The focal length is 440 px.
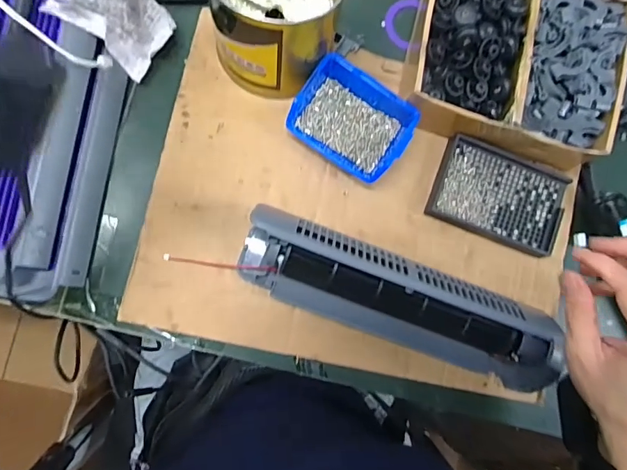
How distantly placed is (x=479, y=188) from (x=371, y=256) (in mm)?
156

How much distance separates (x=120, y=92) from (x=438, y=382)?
0.428 metres

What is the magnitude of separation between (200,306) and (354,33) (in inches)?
12.95

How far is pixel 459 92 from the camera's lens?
0.424 metres

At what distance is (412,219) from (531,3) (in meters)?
0.239

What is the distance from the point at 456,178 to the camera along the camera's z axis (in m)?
0.457

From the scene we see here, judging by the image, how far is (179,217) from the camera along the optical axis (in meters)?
0.439

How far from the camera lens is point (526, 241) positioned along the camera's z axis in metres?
0.458

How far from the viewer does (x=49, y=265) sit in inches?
15.52

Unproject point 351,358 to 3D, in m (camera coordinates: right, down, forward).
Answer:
(0.039, 0.124, 0.444)

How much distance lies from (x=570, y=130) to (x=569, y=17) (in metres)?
0.109

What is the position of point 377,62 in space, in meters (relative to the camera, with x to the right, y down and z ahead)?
(0.069, -0.184, 0.473)

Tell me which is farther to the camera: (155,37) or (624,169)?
(624,169)

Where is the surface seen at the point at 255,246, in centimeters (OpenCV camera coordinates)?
(-5.7, 1.1, 44.2)

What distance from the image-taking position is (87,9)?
1.327ft

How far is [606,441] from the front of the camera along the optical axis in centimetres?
31.1

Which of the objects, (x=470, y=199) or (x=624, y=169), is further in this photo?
(x=624, y=169)

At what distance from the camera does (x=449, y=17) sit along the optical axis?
413mm

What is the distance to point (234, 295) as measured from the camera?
1.432 ft

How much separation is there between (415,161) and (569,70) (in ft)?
0.548
